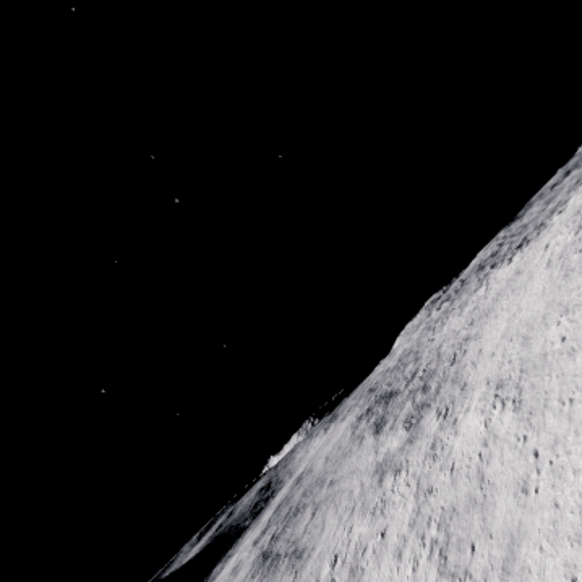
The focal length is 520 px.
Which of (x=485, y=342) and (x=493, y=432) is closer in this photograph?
(x=493, y=432)

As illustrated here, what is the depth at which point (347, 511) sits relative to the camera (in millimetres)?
28405

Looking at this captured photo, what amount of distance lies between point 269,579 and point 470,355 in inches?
800

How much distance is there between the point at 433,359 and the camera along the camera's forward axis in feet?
133

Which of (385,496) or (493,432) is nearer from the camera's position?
(493,432)

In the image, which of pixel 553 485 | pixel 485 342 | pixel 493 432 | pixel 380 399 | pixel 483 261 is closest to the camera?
pixel 553 485

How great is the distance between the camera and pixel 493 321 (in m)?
28.9

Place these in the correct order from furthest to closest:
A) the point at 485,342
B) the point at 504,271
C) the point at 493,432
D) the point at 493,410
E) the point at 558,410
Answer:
the point at 504,271, the point at 485,342, the point at 493,410, the point at 493,432, the point at 558,410

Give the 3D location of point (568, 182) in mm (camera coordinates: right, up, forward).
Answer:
(31139, 11709, 58939)

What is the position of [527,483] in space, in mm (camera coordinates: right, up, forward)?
(6043, -4932, 12390)

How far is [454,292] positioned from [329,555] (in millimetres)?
56484

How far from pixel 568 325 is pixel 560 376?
290cm

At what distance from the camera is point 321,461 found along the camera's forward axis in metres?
54.8

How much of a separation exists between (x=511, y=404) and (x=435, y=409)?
33.5ft

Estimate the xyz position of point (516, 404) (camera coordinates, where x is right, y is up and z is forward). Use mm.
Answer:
(7526, -3830, 16577)

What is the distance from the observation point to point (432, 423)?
25339mm

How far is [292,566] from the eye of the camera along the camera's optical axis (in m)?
30.4

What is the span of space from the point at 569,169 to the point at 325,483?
61.0 metres

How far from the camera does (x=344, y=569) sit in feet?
71.1

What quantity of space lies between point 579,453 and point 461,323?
31725 mm

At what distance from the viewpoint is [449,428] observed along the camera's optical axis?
21938 mm

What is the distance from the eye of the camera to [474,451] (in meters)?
17.3

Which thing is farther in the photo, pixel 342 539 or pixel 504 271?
pixel 504 271
